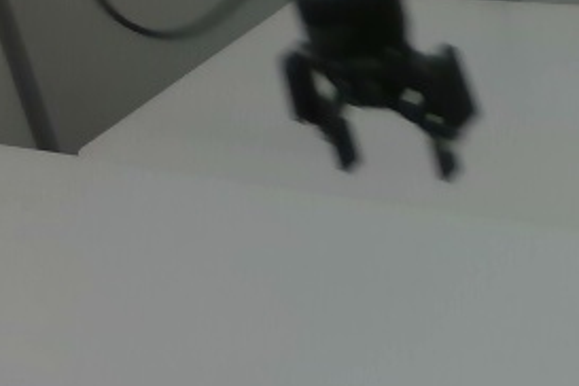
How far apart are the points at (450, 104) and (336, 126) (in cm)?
12.0
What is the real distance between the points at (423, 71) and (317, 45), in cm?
7.5
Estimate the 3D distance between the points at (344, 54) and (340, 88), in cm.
4.9
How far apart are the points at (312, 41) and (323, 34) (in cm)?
1.3
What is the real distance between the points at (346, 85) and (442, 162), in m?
0.088
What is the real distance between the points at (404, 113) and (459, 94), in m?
0.043
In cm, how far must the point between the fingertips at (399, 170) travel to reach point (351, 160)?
4.3
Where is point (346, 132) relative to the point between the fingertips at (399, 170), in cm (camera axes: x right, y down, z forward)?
-4.1, -3.0, 0.8
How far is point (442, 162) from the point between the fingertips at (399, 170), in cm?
5.4
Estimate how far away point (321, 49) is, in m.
0.885
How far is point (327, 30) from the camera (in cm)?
87.2
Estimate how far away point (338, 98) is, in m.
0.937
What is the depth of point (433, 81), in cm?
88.8
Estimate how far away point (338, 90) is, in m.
0.928
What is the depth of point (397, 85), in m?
0.909
